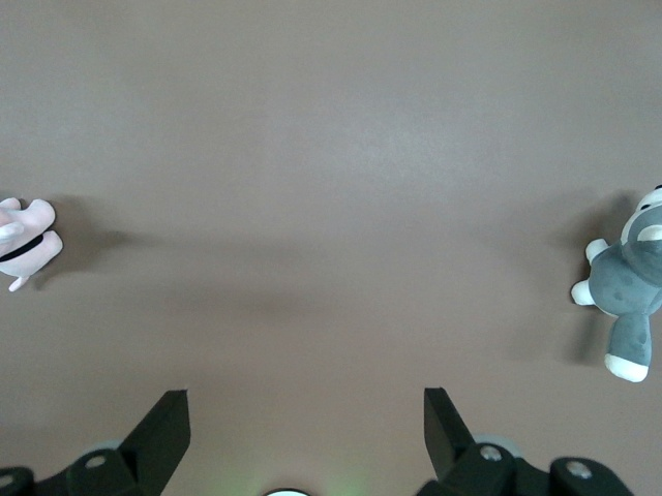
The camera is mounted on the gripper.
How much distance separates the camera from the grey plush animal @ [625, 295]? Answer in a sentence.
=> From where the picture was taken, the grey plush animal @ [625, 295] is about 58.0 cm away.
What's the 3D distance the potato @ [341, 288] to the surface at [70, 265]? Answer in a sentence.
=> I can't answer that: there isn't a potato in the photo.
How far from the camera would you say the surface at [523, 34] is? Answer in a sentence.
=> From the viewpoint of this photo, the surface at [523, 34] is 59.9 cm away.
